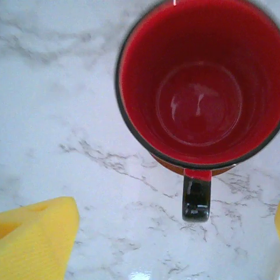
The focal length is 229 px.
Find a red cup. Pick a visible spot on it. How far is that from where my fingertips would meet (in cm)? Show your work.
Where the fingertips would meet: at (176, 210), depth ≈ 9.5 cm
Red cup: at (205, 81), depth ≈ 19.0 cm
Forward = object depth − fingertip depth = 19.0 − 9.5 = 9.5 cm
Right of the fingertips ≈ 2.5 cm
Down from the fingertips ≈ -7.7 cm
Total distance = √(forward² + right² + down²) = √(9.5² + 2.5² + (-7.7)²) = 12.5 cm
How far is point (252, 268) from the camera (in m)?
0.201
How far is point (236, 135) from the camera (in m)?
0.184
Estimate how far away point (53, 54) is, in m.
0.215
